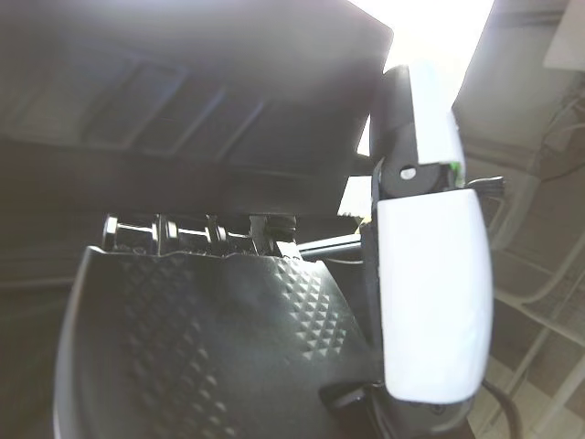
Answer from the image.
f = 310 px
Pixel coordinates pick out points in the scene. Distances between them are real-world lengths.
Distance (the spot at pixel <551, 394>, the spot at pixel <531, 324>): 0.51 m
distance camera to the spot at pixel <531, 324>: 2.09 m
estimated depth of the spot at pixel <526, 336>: 2.12 m
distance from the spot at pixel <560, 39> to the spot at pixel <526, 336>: 1.85 m
